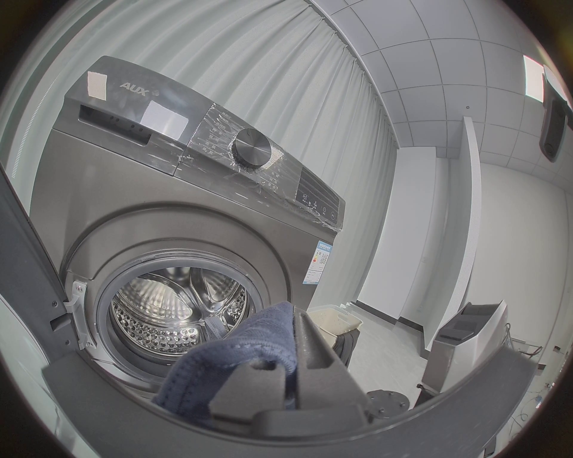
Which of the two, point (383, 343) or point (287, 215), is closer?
point (287, 215)

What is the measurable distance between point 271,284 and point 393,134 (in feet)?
10.201

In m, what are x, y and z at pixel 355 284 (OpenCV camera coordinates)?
(0.975, 0.789, 2.015)

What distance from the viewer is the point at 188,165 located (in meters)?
0.167

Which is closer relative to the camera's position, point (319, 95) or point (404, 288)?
point (319, 95)

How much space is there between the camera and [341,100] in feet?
3.662

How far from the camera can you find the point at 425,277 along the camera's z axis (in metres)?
1.714

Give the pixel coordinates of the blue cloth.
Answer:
(239, 357)

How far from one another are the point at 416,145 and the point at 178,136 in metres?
3.415

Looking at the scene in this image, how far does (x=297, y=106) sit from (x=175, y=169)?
1.058 m

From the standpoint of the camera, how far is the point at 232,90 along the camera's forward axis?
639mm

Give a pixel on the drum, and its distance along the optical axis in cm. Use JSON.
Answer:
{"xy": [172, 309], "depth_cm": 42.5}

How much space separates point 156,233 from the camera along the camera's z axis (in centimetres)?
16.9

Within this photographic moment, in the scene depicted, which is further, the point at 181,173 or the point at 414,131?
the point at 414,131

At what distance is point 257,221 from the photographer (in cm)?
24.7

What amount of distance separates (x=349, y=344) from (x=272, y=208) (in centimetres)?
74.4

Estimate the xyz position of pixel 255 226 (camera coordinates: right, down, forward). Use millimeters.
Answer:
(-50, -3, 247)

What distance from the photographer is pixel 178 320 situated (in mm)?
431

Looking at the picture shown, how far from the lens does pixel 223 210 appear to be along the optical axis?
8.29 inches
